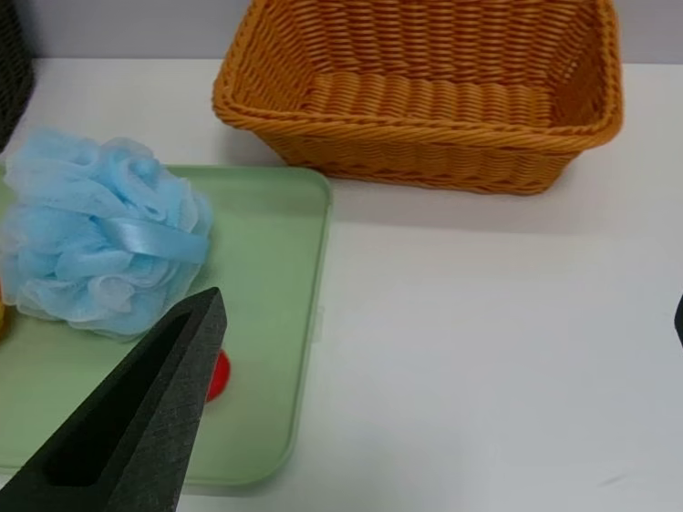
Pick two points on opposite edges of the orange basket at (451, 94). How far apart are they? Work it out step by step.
Physical size ≈ 28.7 cm
Edge pixels: (214, 97), (621, 97)
Size in the image = 621 - 214 = 407 px
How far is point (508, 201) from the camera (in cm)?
47.8
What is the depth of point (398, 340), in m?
0.42
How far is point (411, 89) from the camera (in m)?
0.54
